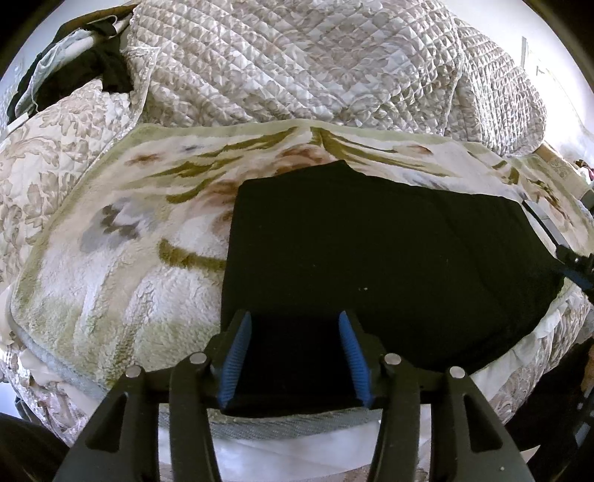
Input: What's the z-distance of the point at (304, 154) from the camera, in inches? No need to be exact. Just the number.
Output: 11
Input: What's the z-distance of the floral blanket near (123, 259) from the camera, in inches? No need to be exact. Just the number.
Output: 6
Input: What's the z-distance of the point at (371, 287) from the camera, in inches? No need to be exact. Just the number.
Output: 5
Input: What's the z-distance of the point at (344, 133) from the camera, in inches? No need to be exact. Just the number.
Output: 15
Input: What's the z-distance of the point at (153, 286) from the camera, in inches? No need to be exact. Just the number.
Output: 6
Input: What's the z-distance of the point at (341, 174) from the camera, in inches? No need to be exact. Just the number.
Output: 9
